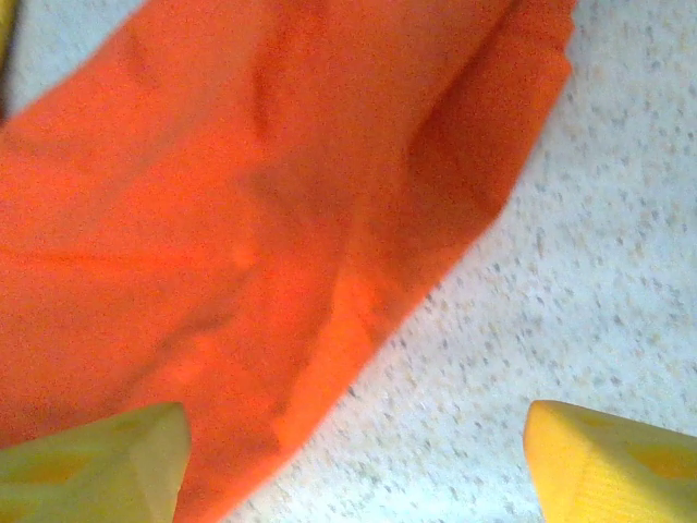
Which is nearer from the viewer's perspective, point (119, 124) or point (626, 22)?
point (626, 22)

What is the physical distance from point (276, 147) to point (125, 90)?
4.23 inches

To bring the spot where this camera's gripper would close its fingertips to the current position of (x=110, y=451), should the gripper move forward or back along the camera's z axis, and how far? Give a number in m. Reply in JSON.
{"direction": "back", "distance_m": 0.024}

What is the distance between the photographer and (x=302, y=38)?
0.707 feet

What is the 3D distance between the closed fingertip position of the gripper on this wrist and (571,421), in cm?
4.3

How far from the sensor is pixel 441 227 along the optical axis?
0.191 metres

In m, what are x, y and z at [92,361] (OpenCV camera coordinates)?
(-0.150, 0.055, 0.245)

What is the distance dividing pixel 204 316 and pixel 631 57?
0.756 ft

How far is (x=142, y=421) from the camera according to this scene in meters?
0.081

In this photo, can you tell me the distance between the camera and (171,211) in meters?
0.233

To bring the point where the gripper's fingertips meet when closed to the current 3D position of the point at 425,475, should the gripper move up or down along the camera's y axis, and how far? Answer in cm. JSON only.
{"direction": "down", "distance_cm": 6.0}

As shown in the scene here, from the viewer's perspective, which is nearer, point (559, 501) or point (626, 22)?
point (559, 501)

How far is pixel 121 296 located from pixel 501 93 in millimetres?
226

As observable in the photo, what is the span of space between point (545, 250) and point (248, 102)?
0.161 meters

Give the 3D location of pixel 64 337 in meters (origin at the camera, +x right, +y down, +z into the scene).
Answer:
(-0.170, 0.043, 0.252)

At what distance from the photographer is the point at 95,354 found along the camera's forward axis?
24.5 cm

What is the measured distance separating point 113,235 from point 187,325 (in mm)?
73

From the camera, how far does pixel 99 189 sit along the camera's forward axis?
0.247m

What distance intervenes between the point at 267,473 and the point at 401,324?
0.100m

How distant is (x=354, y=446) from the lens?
0.203 m

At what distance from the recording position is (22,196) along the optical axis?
0.858 ft

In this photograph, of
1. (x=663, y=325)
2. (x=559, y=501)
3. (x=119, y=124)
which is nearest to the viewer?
(x=559, y=501)

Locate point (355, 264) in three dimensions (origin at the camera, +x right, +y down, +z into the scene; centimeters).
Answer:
(0.3, -0.1, 20.1)

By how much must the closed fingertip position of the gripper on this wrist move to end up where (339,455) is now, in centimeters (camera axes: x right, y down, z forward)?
(-0.7, 5.7, 11.2)

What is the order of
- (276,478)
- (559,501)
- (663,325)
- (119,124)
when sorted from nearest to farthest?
(559,501) → (663,325) → (276,478) → (119,124)

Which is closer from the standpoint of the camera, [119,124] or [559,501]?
[559,501]

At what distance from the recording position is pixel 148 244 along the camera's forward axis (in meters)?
0.238
